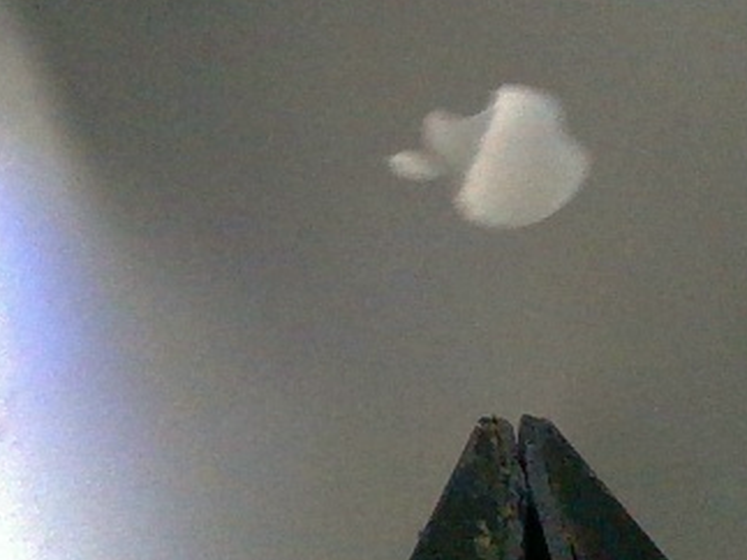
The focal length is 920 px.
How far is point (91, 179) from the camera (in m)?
0.18
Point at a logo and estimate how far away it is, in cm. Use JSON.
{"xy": [514, 160], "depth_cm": 19.4}
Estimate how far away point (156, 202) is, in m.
0.18
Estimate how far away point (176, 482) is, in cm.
15.5
